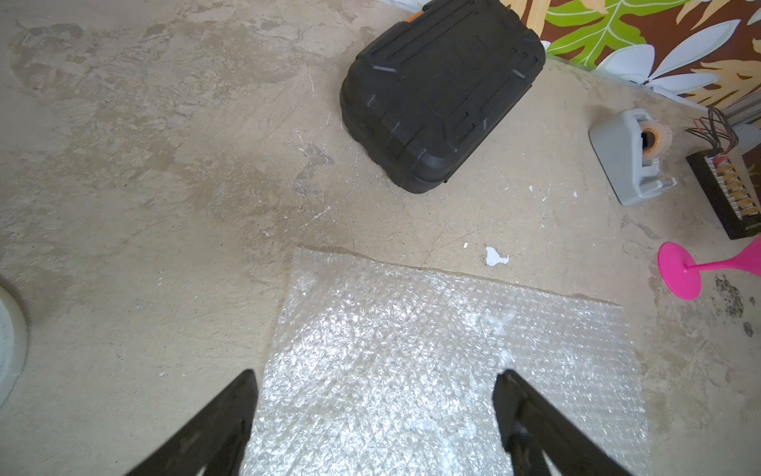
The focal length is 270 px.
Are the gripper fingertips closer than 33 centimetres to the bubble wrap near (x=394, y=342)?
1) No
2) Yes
2) Yes
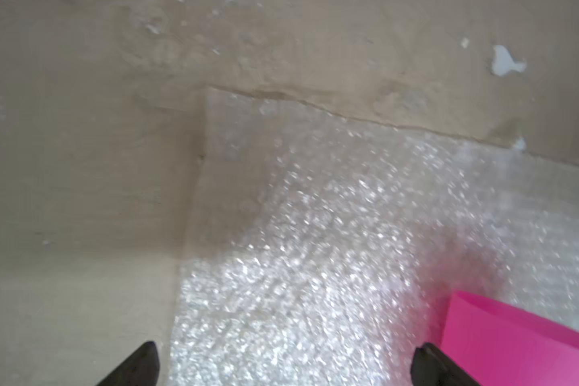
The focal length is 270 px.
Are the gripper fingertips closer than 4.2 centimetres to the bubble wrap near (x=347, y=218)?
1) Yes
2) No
2) No
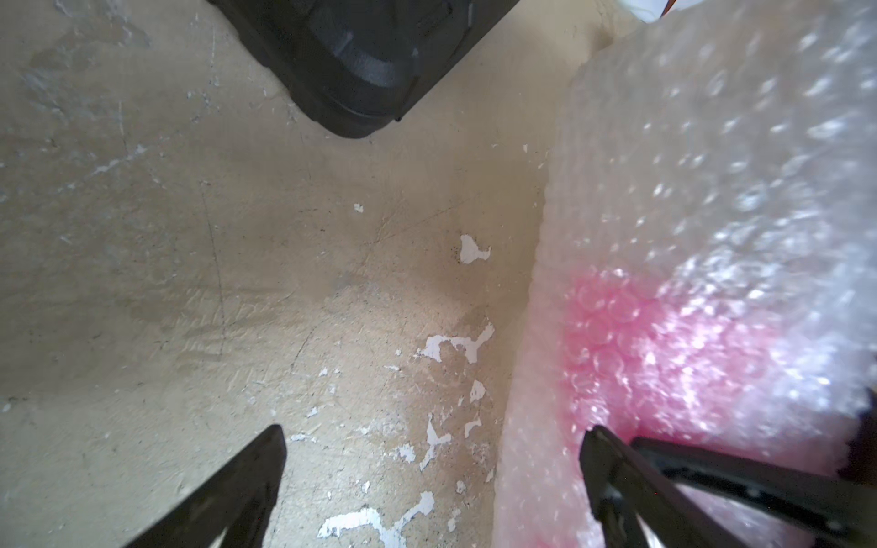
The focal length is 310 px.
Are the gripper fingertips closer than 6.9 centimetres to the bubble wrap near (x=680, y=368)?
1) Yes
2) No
2) No
